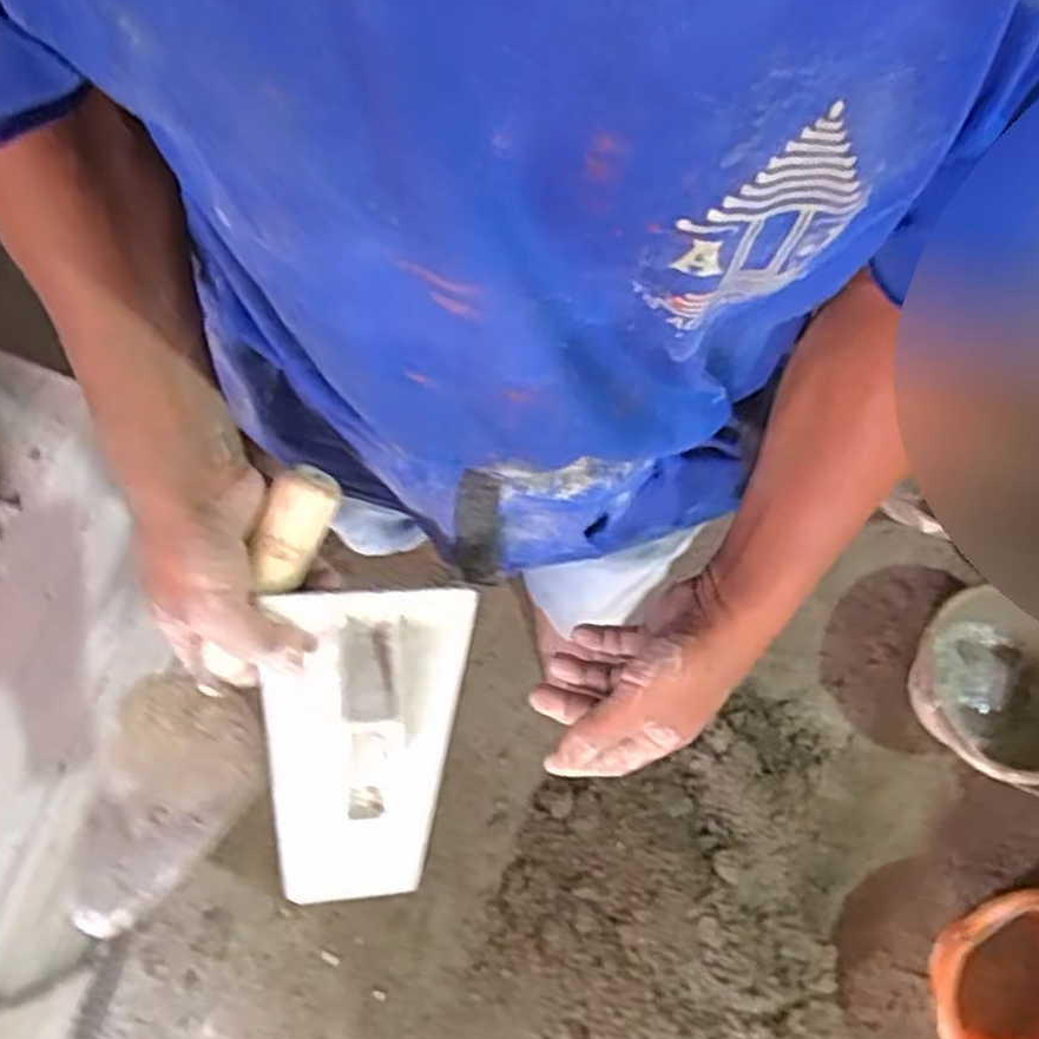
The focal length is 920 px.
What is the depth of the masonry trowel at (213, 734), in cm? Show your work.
Endpoints: (275, 474), (162, 899)
True size ≈ 24.8 cm
Size in the image = √((275 − 162)² + (899 − 474)²) = 440 px
Depth = focal length × true size ÷ size in the image = 920 × 24.8 ÷ 440 = 51.9 cm
